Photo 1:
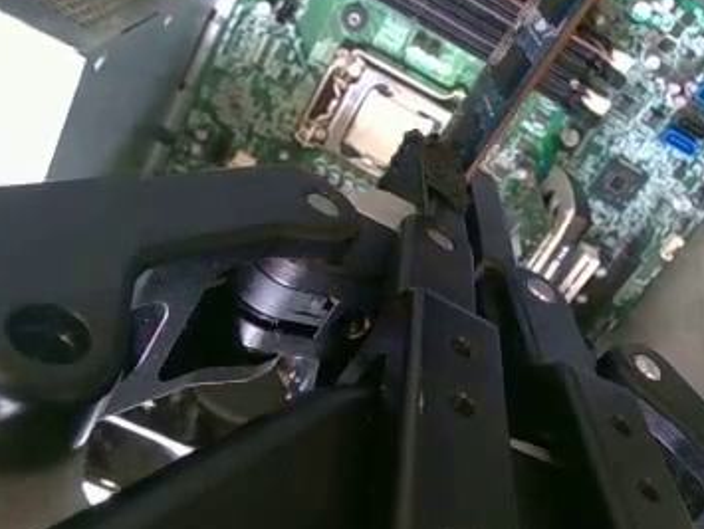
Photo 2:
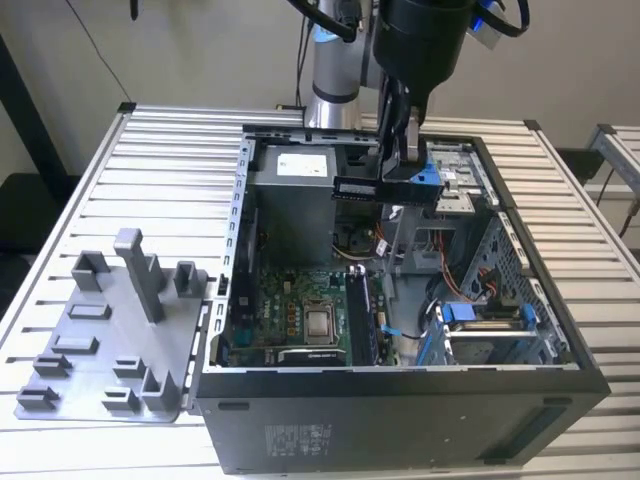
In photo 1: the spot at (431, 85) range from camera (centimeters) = 35.6
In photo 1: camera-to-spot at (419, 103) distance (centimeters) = 35.8
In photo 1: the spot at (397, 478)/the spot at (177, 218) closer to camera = spot at (397, 478)
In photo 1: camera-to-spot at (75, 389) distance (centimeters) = 6.8
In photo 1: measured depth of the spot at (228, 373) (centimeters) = 10.5
